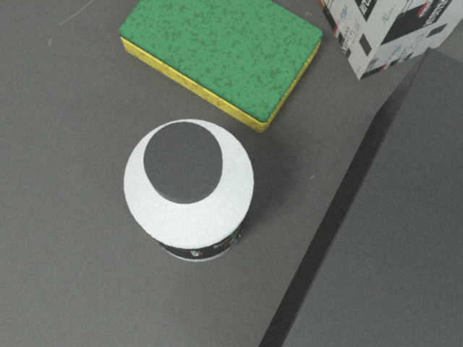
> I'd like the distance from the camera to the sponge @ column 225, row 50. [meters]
Depth: 0.344 m.
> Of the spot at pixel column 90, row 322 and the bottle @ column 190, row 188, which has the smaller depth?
Going with the bottle @ column 190, row 188.
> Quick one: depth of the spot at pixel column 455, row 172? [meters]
0.256 m.
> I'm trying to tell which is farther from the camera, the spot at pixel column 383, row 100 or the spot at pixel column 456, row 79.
Probably the spot at pixel column 383, row 100.
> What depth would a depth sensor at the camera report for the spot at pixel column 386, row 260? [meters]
0.247 m or so.
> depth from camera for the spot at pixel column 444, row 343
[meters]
The spot at pixel column 444, row 343 sits about 0.240 m away.
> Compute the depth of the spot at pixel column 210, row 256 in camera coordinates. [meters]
About 0.326 m.
